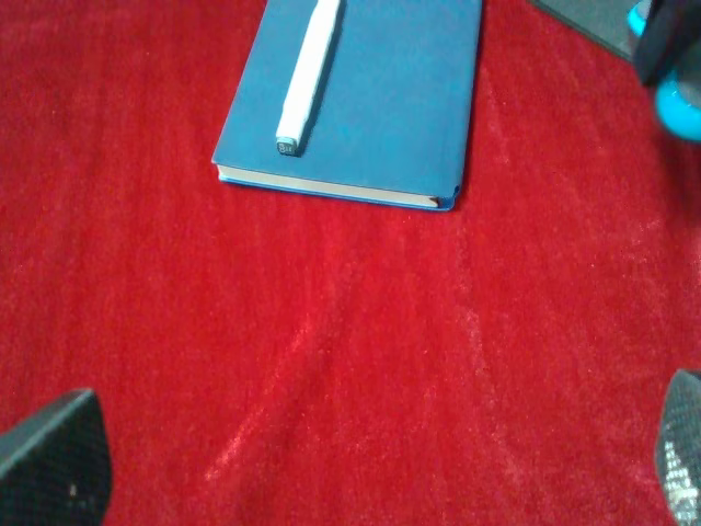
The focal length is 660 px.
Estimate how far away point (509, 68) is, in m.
0.485
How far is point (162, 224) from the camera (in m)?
0.420
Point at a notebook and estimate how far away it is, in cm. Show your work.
Position in the image: (386, 139)
Edge pixels: (240, 81), (469, 106)
Apparent size = sqrt((469 - 240)**2 + (106 - 81)**2) = 230 px
Physical size ~ 15.7 cm
Distance from the camera = focal length * physical size / apparent size = 660 * 15.7 / 230 = 45.1 cm
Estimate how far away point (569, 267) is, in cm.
39.9
